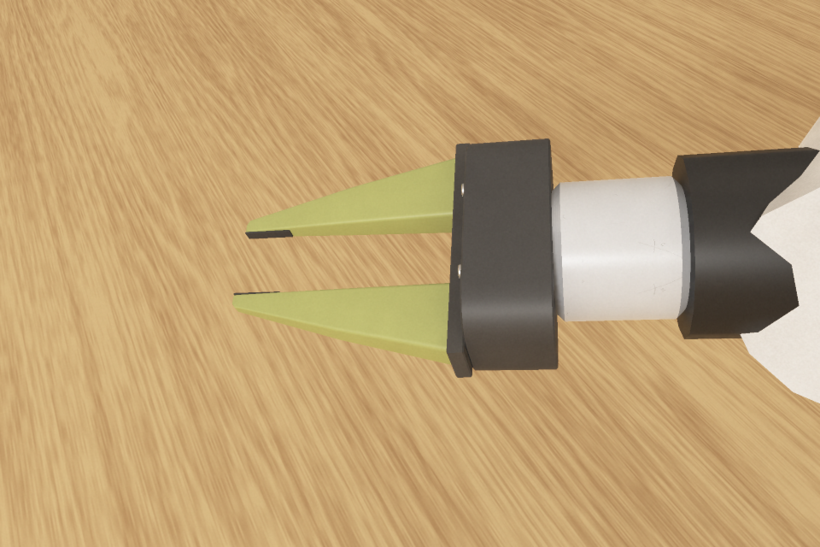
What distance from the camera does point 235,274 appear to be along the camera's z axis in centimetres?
55.3

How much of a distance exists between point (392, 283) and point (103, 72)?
1.485 ft

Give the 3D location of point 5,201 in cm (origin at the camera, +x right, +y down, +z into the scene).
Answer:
(-31.9, -5.7, 61.8)

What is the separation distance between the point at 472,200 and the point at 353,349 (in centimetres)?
23.9

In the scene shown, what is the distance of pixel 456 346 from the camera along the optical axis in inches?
10.50

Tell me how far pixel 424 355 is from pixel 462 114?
507mm

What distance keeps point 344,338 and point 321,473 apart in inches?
6.12

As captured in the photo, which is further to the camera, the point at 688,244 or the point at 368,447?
the point at 368,447

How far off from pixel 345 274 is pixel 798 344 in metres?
0.347

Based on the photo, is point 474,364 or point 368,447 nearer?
point 474,364

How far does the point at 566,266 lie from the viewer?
0.867 feet

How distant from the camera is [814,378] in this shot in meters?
0.259

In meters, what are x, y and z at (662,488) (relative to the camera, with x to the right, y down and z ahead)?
(0.135, 0.115, 0.419)

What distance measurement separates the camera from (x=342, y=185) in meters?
0.648

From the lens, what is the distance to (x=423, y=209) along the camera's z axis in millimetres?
302

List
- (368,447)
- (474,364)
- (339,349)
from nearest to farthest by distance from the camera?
(474,364), (368,447), (339,349)

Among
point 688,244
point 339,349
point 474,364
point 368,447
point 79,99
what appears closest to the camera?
point 688,244

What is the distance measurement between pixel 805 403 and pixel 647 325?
104 millimetres

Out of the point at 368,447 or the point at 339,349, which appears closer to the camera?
the point at 368,447

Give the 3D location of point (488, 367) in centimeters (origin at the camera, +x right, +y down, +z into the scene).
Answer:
(2.8, 3.4, 28.3)

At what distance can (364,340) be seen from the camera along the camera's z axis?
0.287m

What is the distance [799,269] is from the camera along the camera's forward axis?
0.243 m

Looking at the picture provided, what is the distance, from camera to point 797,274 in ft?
0.801
